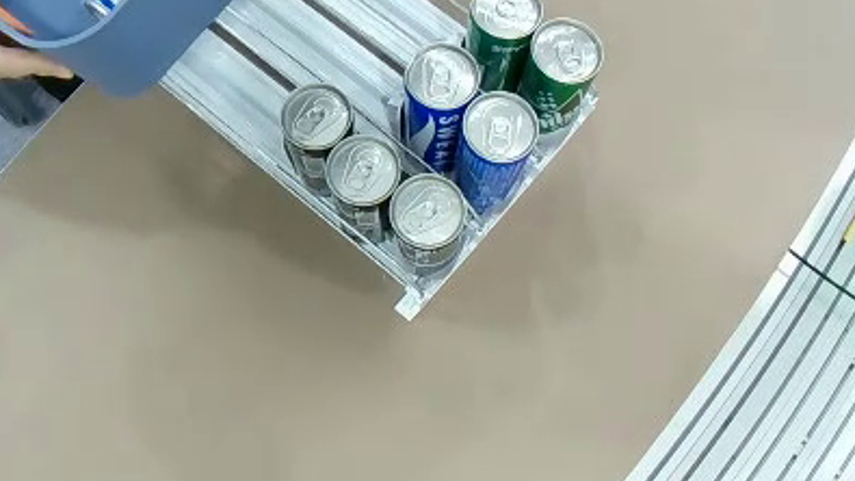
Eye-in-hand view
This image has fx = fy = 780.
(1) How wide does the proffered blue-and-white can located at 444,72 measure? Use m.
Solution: 0.040 m
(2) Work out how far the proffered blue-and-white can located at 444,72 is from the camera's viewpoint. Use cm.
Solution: 51.6 cm
